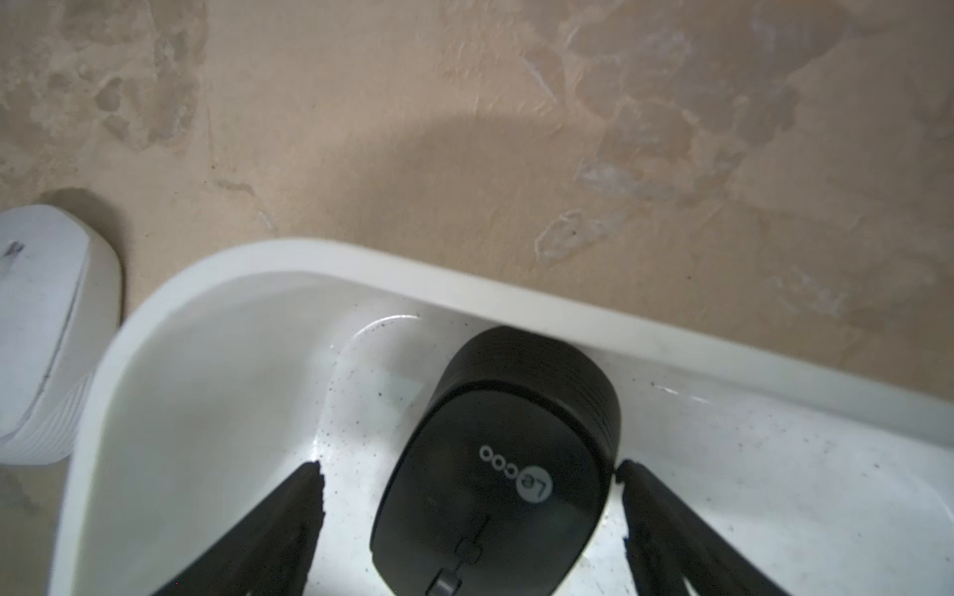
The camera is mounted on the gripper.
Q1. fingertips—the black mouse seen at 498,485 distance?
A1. It measures 11 mm.

